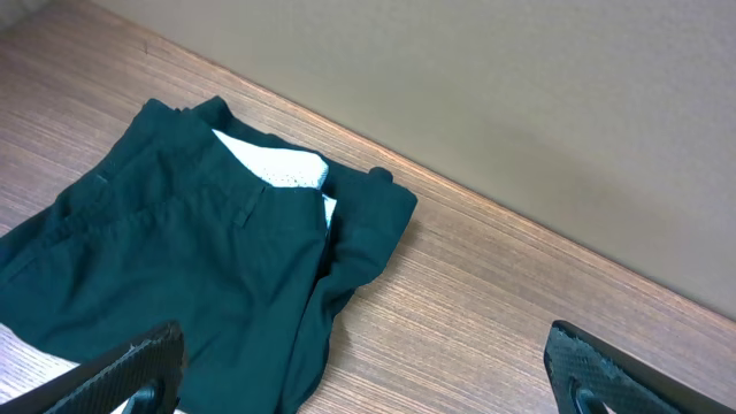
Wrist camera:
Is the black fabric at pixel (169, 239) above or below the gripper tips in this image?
above
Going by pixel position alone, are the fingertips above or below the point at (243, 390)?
above
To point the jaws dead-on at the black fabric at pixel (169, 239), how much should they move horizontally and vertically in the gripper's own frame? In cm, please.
left by 17.6, down by 9.7
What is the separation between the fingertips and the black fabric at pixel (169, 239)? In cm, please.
29.1
